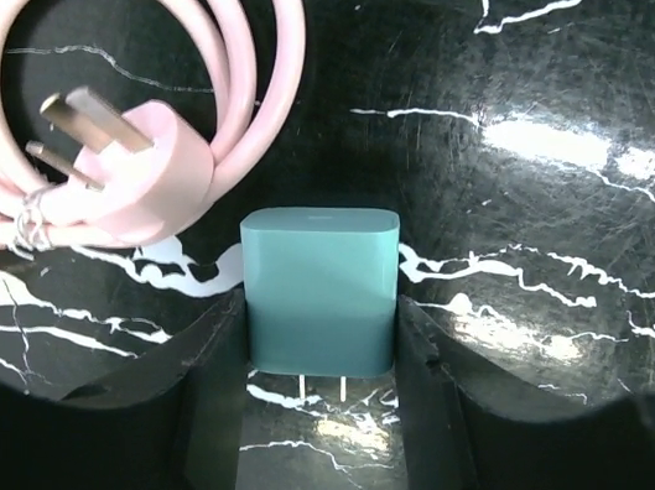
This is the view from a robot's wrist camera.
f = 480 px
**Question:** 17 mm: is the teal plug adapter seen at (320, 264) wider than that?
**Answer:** yes

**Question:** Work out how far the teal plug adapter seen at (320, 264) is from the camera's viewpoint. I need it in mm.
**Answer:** 125

